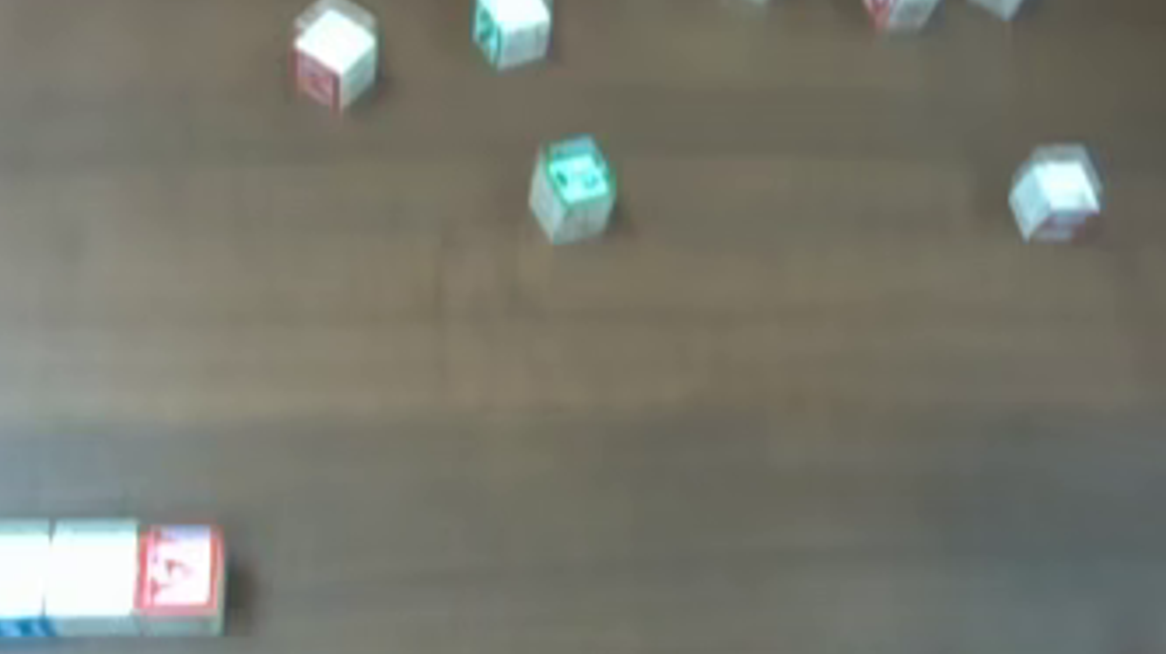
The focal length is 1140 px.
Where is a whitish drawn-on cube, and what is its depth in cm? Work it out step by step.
Location: (572, 180)
Endpoints: (556, 143), (587, 236)
Size in the image = sqrt((587 - 556)**2 + (236 - 143)**2) = 98 px
True size ~ 4.7 cm
Distance = focal length * true size / size in the image = 1140 * 4.7 / 98 = 54.7 cm
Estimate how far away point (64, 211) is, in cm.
51.9
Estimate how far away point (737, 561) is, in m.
0.492
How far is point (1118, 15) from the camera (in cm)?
71.4
